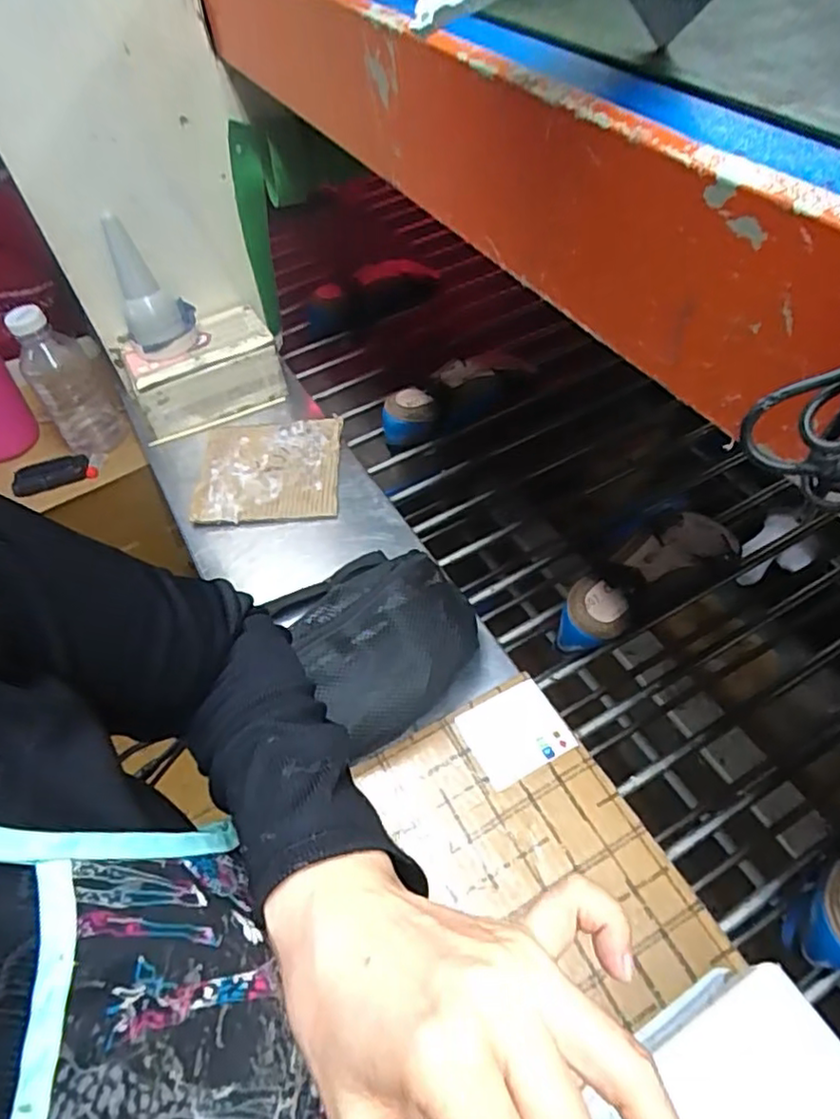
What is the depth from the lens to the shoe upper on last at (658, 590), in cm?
69.0
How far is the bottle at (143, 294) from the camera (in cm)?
80.8
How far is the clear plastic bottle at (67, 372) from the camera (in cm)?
96.2
